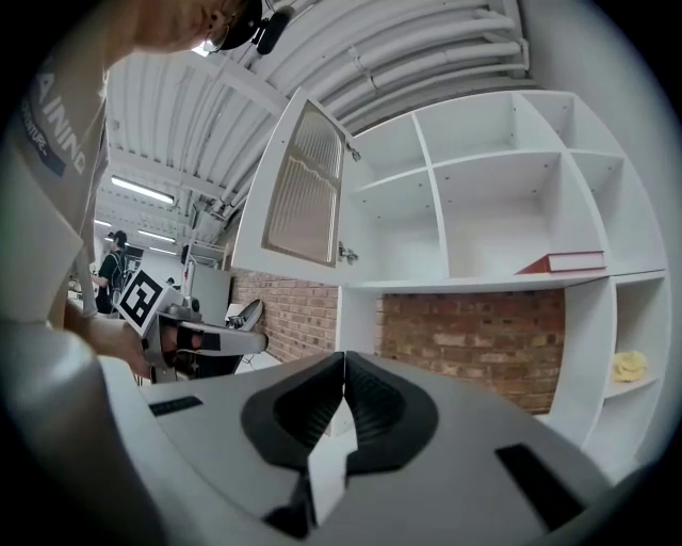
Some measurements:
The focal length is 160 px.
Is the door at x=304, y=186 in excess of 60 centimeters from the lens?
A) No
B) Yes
A
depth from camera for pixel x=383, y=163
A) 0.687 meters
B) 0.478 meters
A
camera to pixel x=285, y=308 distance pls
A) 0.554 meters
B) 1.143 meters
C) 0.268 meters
B
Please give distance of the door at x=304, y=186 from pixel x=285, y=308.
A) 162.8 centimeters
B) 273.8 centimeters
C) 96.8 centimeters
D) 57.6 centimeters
C
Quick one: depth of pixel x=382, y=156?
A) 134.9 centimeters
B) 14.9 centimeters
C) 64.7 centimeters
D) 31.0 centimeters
C
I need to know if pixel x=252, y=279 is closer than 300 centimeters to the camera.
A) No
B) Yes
B
